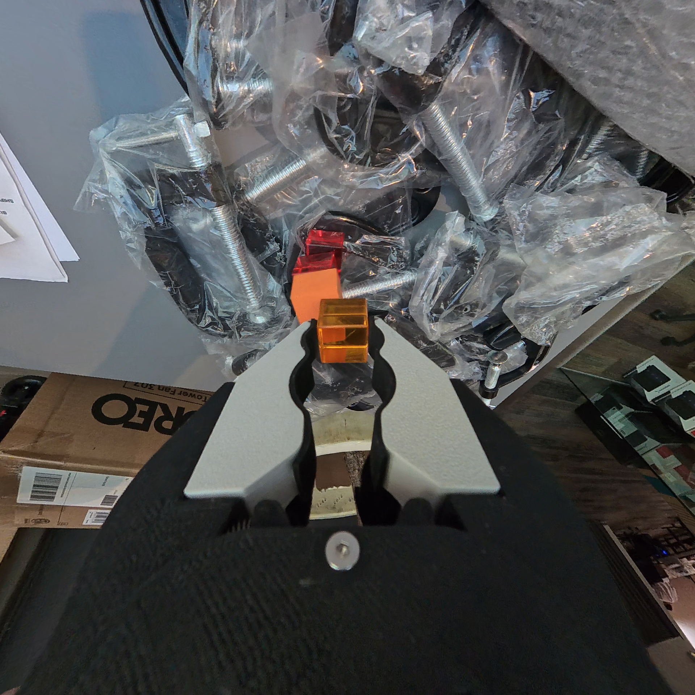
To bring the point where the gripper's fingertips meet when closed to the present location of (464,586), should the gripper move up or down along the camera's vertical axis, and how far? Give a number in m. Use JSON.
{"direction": "down", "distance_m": 0.051}

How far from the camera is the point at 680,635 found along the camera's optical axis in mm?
4362

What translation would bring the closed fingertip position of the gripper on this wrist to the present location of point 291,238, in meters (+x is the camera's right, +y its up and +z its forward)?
(-0.038, 0.065, 0.055)

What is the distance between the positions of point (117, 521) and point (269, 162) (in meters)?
0.195

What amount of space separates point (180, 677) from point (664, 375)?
2989mm

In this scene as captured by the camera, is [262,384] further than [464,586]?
Yes

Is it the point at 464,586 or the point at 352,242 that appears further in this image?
the point at 352,242

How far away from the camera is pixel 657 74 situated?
4.49 inches

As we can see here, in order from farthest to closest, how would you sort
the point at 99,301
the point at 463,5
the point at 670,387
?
the point at 670,387 → the point at 99,301 → the point at 463,5

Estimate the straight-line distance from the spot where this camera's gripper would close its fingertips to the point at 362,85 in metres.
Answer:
0.109

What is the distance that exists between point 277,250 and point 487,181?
15.0 cm

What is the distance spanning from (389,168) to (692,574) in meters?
7.870

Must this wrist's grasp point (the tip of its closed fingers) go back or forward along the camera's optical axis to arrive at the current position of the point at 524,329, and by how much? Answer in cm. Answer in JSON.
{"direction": "forward", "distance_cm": 10.5}

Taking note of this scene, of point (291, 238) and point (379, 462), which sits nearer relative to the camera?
point (379, 462)

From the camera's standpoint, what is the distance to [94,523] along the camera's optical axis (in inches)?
16.43

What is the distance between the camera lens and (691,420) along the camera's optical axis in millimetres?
1860

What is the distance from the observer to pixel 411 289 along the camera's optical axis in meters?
0.237

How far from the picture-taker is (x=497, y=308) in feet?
0.847

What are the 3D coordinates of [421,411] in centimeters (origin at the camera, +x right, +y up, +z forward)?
(2.1, -1.8, 8.3)

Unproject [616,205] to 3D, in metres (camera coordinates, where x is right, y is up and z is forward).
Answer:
(0.152, 0.080, 0.164)

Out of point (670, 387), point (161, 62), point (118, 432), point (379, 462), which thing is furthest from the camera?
point (670, 387)

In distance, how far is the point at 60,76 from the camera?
155mm

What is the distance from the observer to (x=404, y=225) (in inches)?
8.84

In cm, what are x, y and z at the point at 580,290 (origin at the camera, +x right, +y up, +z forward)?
(16.5, 4.0, 20.6)

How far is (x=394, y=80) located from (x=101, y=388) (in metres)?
0.442

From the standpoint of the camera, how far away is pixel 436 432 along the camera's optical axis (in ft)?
0.251

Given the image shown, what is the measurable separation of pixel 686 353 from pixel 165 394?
3.212 meters
